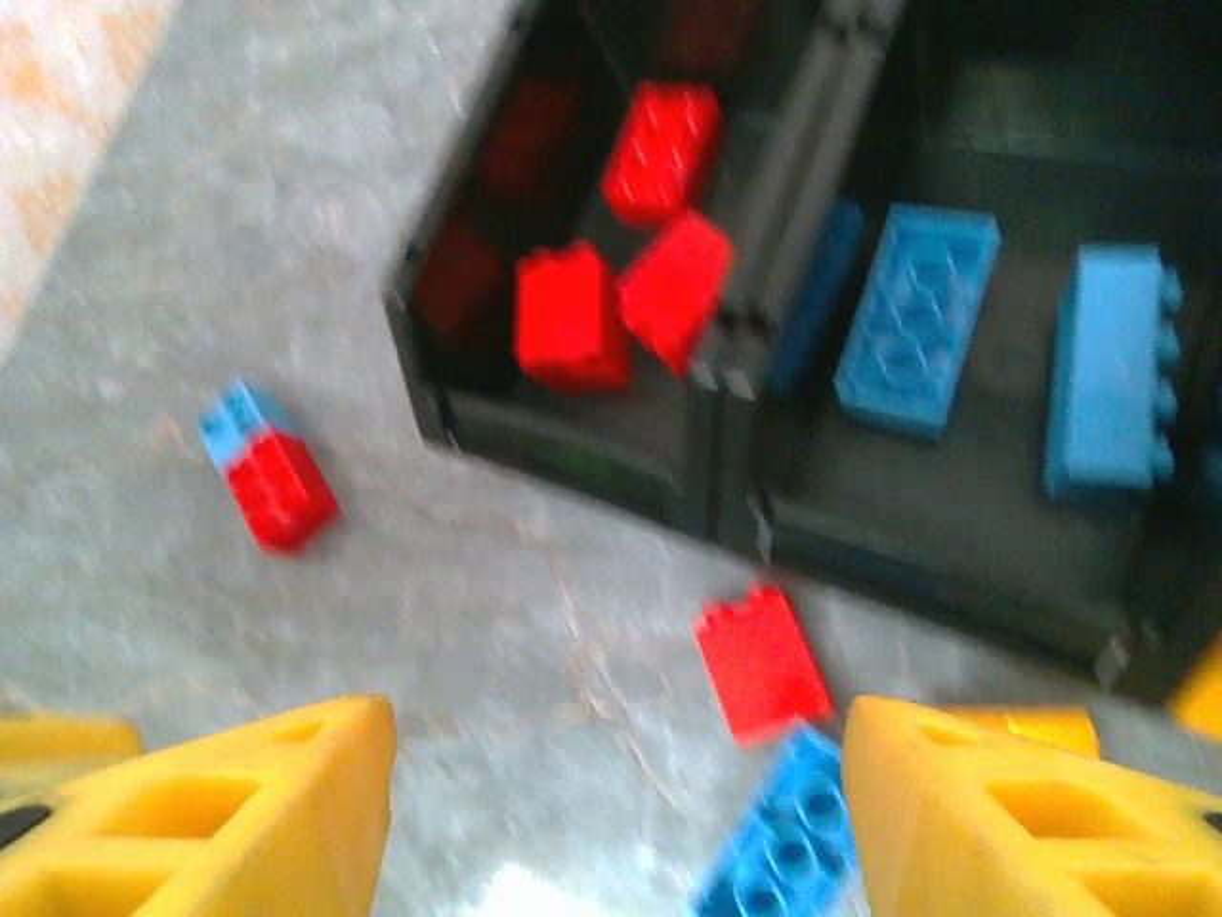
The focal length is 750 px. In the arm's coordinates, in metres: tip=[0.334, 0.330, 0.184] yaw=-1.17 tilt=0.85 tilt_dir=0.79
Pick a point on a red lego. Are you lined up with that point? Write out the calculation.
Red lego: pixel (770, 686)
Spot straight below the gripper: (813, 710)
Offset right in the picture ≈ -0.013 m
Offset up in the picture ≈ 0.006 m
Picture right, in the arm's axes = (cos(yaw), sin(yaw)) = (cos(-1.17), sin(-1.17)) = (0.390, -0.921)
Picture up, in the arm's axes = (-sin(yaw), cos(yaw)) = (0.921, 0.390)
Move = offset right · picture right + offset up · picture up = -0.013 · (0.390, -0.921) + 0.006 · (0.921, 0.390) = (0.000, 0.014) m
Goal = tip + move = (0.334, 0.330) + (0.000, 0.014) = (0.334, 0.344) m
Distance to move = √(0.000² + 0.014²) = 0.014 m
Lined up (within 0.02 m)? 0.014 < 0.02, so yes
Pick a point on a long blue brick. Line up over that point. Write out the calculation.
Long blue brick: pixel (905, 352)
Spot straight below the gripper: (813, 710)
Offset right in the picture ≈ 0.038 m
Offset up in the picture ≈ 0.105 m
Picture right, in the arm's axes = (cos(yaw), sin(yaw)) = (cos(-1.17), sin(-1.17)) = (0.390, -0.921)
Picture up, in the arm's axes = (-sin(yaw), cos(yaw)) = (0.921, 0.390)
Move = offset right · picture right + offset up · picture up = 0.038 · (0.390, -0.921) + 0.105 · (0.921, 0.390) = (0.112, 0.006) m
Goal = tip + move = (0.334, 0.330) + (0.112, 0.006) = (0.446, 0.336) m
Distance to move = √(0.112² + 0.006²) = 0.112 m
Lined up to begin with (within 0.02 m)? 0.112 ≥ 0.02, so no
